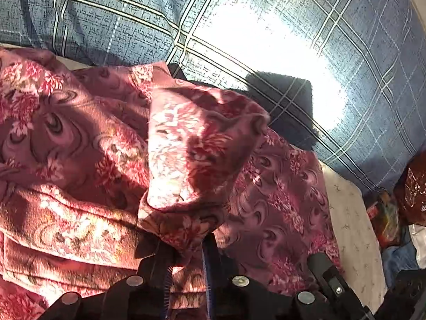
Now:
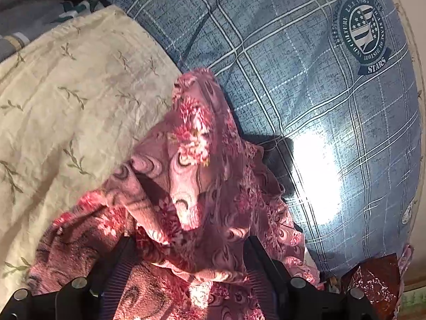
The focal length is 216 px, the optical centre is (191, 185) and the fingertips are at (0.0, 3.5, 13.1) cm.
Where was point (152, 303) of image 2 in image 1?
out of view
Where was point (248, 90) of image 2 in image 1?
[105, 14]
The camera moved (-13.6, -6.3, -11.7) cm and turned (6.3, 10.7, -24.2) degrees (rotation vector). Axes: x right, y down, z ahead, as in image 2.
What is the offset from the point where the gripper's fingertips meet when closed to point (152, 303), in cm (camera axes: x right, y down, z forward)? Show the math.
In image 1: out of view, so can't triangulate
Depth by eye ≈ 12.8 cm
Right of the camera ≈ -2.6 cm
Down from the camera ≈ 7.9 cm
Offset = (right, down, depth) - fingertips = (-2.6, 7.9, 12.8) - (0.0, 3.5, 13.1) = (-2.6, 4.4, -0.3) cm
Between the fingers? no
